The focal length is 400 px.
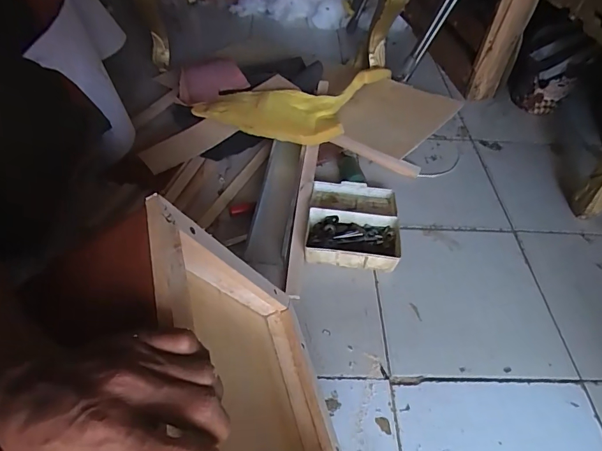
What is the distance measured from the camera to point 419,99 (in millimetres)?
1022

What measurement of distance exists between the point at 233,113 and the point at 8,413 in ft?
2.276

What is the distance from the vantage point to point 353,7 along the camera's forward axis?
1.359m

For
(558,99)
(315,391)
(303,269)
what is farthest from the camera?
(558,99)

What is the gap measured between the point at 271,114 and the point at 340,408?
21.75 inches

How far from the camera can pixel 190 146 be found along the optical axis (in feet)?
2.741

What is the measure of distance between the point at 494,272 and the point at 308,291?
351 mm

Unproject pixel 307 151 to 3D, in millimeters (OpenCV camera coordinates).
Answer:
(14, -156, 842)

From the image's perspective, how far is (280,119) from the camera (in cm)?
81.8

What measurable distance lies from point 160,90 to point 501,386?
0.950 metres

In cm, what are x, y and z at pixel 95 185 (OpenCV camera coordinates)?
(-40.6, -7.9, 78.7)

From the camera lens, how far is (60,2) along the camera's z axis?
0.515 meters

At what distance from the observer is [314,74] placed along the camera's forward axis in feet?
3.403

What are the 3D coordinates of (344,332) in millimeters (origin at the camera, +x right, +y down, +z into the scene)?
(71, 174, 644)

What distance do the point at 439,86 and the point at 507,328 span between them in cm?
86.6

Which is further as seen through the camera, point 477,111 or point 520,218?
point 477,111

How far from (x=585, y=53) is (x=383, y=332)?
34.58 inches

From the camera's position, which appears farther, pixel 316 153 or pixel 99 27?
pixel 316 153

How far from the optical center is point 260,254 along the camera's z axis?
2.315 ft

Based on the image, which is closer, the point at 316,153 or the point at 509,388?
the point at 509,388

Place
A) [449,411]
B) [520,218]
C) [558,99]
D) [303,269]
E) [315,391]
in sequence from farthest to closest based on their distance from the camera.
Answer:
[558,99] > [520,218] > [303,269] > [449,411] > [315,391]

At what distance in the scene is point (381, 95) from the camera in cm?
101.7

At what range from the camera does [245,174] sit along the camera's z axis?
85.4cm
